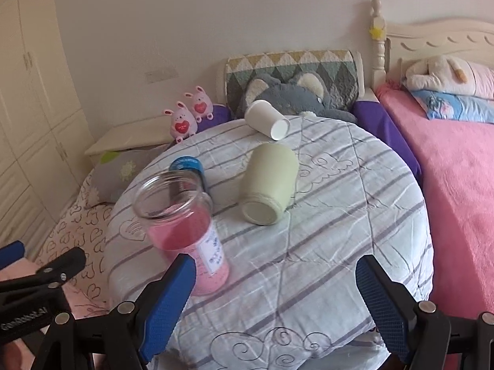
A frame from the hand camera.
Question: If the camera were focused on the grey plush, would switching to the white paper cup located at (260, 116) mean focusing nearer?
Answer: yes

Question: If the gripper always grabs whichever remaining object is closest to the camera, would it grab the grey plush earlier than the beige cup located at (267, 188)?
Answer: no

